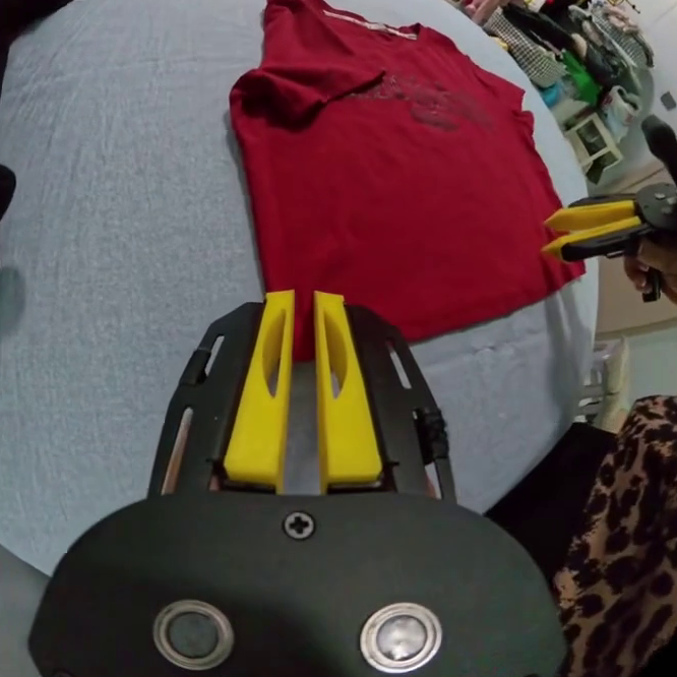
closer to camera: the point at x=394, y=283 or the point at x=441, y=105?

the point at x=394, y=283

Which of the two, the point at x=511, y=293 or the point at x=531, y=211, is further from the camera?

the point at x=531, y=211

How far does the point at x=411, y=95 lie from the point of view of this shot (inches)?

9.1 inches

Depth estimate for the point at x=428, y=101, please. (in inches)

9.5 inches

Kindly provide the distance between the point at x=511, y=293 and the point at x=411, y=95. (in inches)

8.9 inches

How much distance lies between the point at x=441, y=105 and the point at x=394, y=283, point to point (inches)?

9.4 inches

Length of the straight line joining the point at x=114, y=315 and the point at x=531, y=211 (inches)?

16.1 inches

What's the camera depth reading for the point at x=114, y=315 (inches)?

5.1 inches

